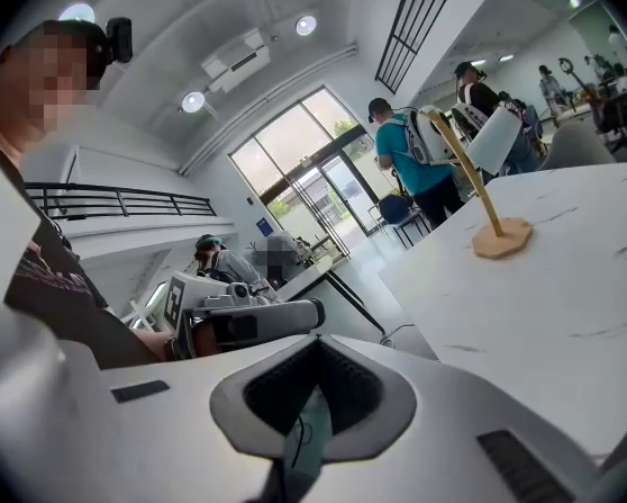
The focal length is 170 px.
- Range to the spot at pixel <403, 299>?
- 40.2 centimetres.
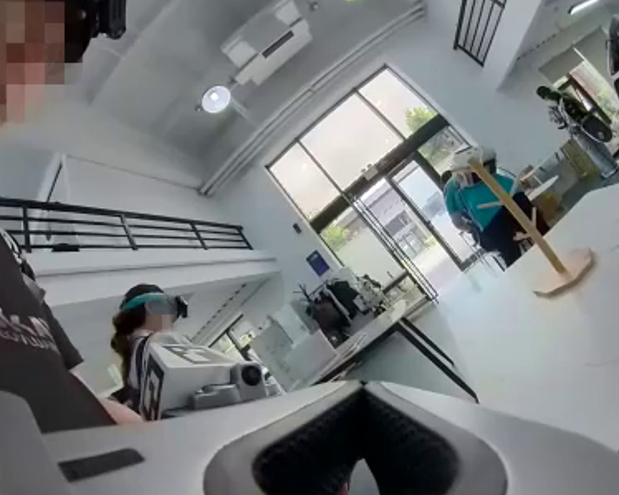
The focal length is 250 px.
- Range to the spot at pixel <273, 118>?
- 475.5 centimetres.
